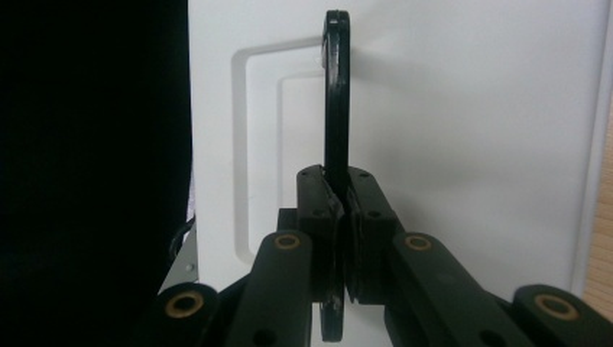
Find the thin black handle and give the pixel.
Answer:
(336, 93)

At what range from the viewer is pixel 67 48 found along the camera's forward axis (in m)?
0.579

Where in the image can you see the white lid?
(470,109)
